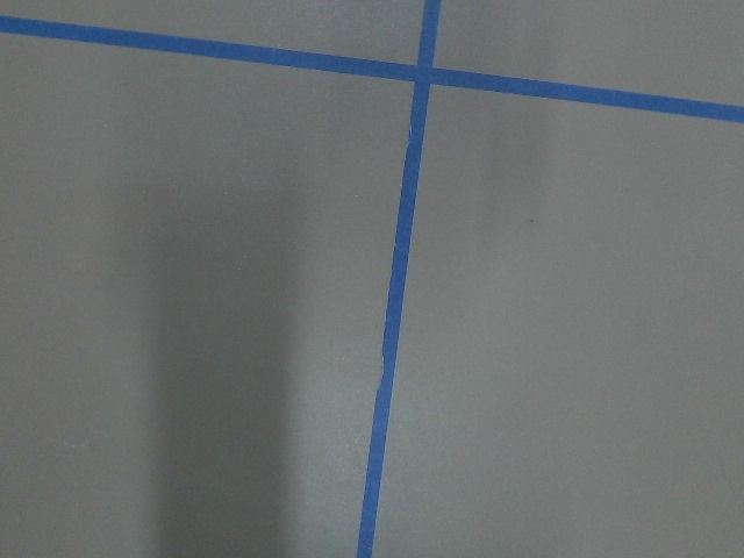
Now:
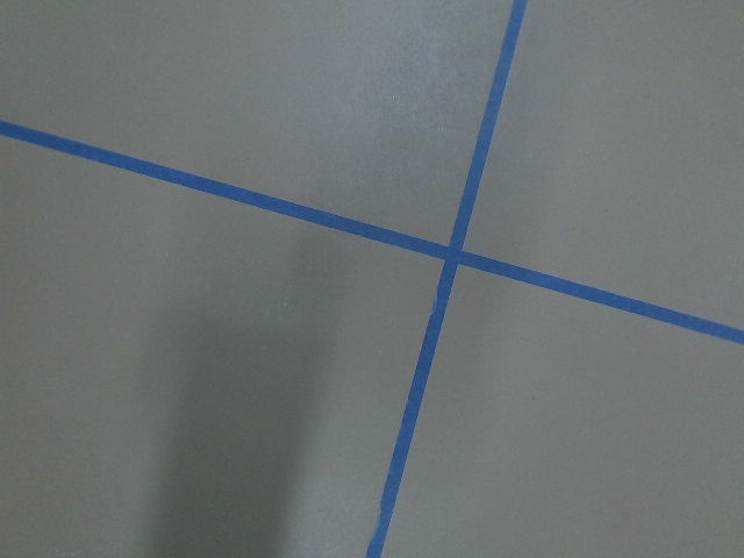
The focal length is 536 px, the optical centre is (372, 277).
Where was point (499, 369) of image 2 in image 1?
[489, 194]
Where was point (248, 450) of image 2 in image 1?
[236, 319]
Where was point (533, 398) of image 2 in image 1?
[530, 220]
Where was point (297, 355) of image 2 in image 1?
[268, 213]
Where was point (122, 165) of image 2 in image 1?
[32, 31]
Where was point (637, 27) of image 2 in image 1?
out of view
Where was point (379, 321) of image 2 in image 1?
[351, 163]
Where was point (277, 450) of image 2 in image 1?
[266, 315]
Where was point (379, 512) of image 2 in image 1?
[382, 360]
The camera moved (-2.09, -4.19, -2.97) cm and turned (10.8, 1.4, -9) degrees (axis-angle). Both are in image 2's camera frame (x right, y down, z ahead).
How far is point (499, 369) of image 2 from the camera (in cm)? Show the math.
Match in image 1: (489, 194)
Lens distortion: small
Without the rotation = (489, 194) rotated by (-10.8, -1.4, 9) degrees = (478, 313)
Shift in y = 313 - 369 = -56 px
Pixels from centre = 313 - 277 = 36 px
Depth = (focal length * move down - pixels from centre * move ahead) / shift = (536 * (-4.19) - 36 * (-2.97)) / (-56) = (-2245.84 - (-106.92)) / (-56) = -2138.92 / (-56) = 38.2 cm
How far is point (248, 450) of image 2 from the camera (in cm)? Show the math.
Match in image 1: (236, 319)
Lens distortion: small
Without the rotation = (236, 319) rotated by (-10.8, -1.4, 9) degrees = (205, 400)
Shift in y = 400 - 450 = -50 px
Pixels from centre = 400 - 277 = 123 px
Depth = (focal length * move down - pixels from centre * move ahead) / shift = (536 * (-4.19) - 123 * (-2.97)) / (-50) = (-2245.84 - (-365.31)) / (-50) = -1880.53 / (-50) = 37.6 cm
